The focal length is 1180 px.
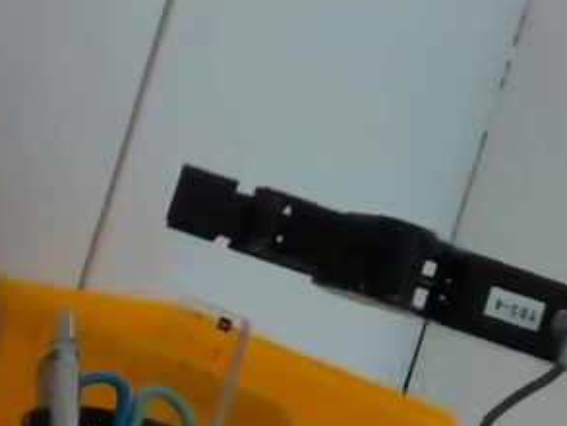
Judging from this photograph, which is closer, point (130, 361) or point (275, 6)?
point (130, 361)

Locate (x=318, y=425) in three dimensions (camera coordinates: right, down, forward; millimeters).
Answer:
(17, 106, 590)

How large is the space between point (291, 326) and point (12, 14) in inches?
12.84

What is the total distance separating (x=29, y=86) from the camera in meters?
0.540

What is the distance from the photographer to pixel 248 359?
620mm

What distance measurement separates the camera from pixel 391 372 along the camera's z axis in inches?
35.68

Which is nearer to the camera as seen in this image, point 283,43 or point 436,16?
point 283,43

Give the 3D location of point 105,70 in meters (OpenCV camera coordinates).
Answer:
(-0.087, -0.070, 0.575)

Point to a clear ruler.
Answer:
(227, 372)

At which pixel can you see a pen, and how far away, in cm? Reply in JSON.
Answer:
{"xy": [64, 394], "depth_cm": 39.6}

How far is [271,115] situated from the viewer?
69.2 cm

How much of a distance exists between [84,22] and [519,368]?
0.481 metres

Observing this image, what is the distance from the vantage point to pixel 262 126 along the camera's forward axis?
68.7cm

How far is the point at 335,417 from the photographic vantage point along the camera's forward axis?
585mm

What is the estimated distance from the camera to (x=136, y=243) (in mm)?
628

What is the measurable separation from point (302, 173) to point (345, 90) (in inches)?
2.40

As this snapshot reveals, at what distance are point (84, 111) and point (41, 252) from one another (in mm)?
72

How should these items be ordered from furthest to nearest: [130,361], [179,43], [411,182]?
[411,182], [179,43], [130,361]

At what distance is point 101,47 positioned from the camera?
56.8 centimetres
